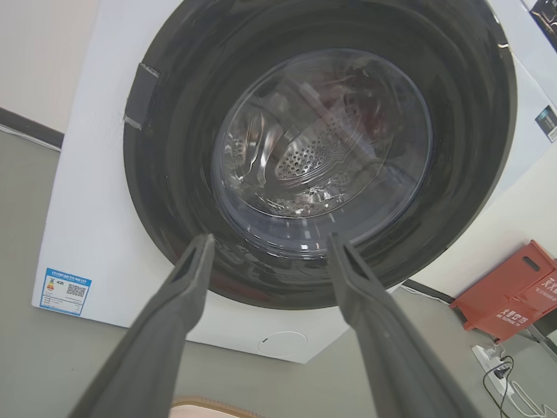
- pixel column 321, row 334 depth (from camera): 62 cm
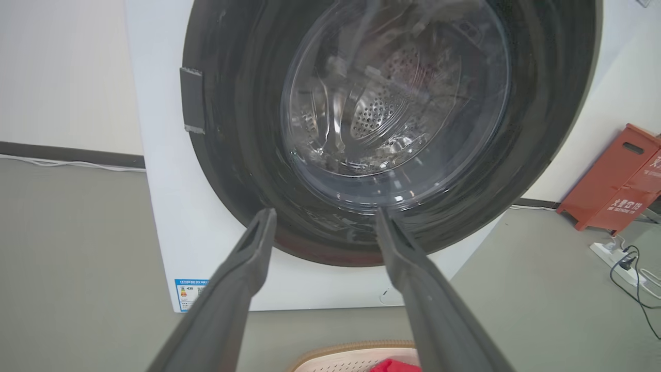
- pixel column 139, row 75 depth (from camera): 23 cm
